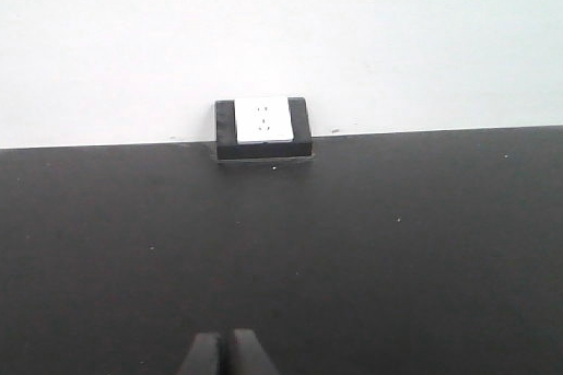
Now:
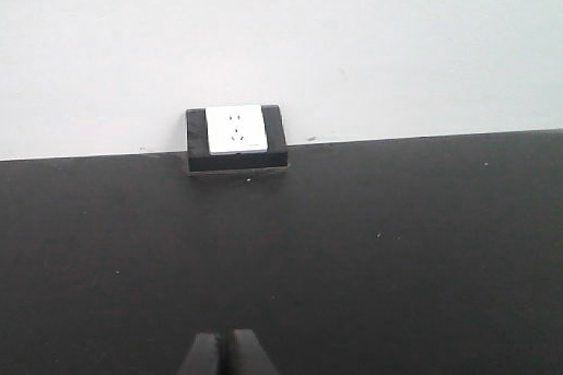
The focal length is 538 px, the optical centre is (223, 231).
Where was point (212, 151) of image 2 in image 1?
[240, 140]
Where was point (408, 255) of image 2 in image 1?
[425, 239]
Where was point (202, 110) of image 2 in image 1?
[231, 102]
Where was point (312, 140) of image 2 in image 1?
[336, 132]
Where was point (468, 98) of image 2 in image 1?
[490, 93]
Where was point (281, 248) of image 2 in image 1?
[304, 231]
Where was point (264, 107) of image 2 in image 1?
[290, 99]
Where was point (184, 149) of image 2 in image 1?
[212, 138]
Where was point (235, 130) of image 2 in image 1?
[262, 121]
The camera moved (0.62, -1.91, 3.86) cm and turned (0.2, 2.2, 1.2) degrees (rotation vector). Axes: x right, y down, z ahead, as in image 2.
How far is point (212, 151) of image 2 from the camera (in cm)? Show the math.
Same point in image 1: (240, 140)
Lens distortion: small
Without the rotation = (240, 140) rotated by (-0.2, -2.2, -1.2) degrees = (217, 142)
Parallax in y = 142 − 151 = -9 px, too small to triangulate
Depth by eye ≈ 78.1 cm
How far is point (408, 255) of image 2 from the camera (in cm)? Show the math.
Same point in image 1: (425, 239)
Lens distortion: small
Without the rotation = (425, 239) rotated by (-0.2, -2.2, -1.2) degrees = (402, 237)
Parallax in y = 237 − 255 = -18 px
Pixels from centre = 237 − 231 = 6 px
Depth = (focal length × move down − pixels from centre × move ahead) / parallax = (538 × (-1.91) − 6 × 3.86) / (-18) = (-1027.58 − 23.16) / (-18) = -1050.74 / (-18) = 58.4 cm
